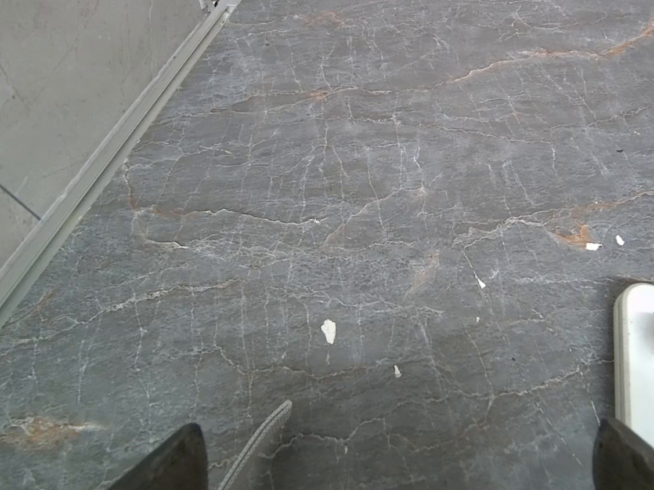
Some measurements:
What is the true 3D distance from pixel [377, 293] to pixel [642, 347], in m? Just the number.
0.108

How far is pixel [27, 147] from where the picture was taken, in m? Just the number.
0.282

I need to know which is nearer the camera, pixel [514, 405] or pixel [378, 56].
pixel [514, 405]

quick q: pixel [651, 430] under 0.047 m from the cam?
No

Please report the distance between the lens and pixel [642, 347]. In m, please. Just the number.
0.128

